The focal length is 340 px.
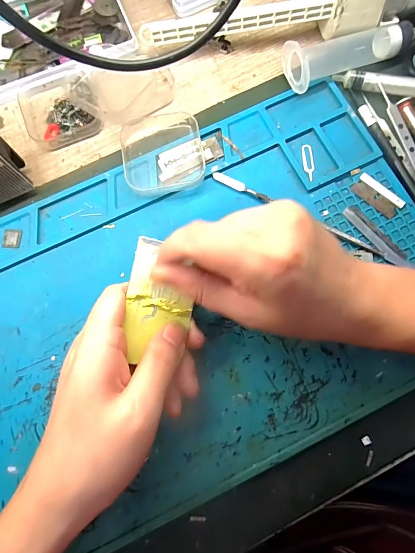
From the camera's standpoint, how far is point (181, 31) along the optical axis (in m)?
0.267

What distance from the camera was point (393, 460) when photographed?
230 millimetres

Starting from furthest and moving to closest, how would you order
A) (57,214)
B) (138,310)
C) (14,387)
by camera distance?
(57,214), (14,387), (138,310)

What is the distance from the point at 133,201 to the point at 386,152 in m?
0.208

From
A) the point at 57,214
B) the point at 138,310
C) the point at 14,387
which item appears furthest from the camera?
the point at 57,214

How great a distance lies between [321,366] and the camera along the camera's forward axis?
0.240 meters

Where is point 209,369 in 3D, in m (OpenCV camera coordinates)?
(0.002, 0.066, 0.244)

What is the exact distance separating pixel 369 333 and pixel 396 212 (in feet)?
0.393

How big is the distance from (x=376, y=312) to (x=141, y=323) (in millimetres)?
141

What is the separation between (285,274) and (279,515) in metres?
0.172

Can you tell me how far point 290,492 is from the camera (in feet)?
0.751

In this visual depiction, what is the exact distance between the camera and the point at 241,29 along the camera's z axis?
271 millimetres

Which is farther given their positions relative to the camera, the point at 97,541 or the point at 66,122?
the point at 66,122

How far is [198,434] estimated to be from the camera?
0.236m

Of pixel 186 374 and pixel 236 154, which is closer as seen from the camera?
pixel 186 374

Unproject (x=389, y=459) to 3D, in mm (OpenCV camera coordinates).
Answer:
(121, 121, 229)

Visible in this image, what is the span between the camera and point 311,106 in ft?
0.912

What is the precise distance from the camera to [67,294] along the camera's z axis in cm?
25.8

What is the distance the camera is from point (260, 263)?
0.520 feet

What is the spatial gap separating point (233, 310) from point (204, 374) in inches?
2.92

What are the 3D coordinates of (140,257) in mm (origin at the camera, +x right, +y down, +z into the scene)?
(-43, -13, 216)

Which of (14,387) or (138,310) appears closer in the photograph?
(138,310)

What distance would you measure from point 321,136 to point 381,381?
0.633 ft
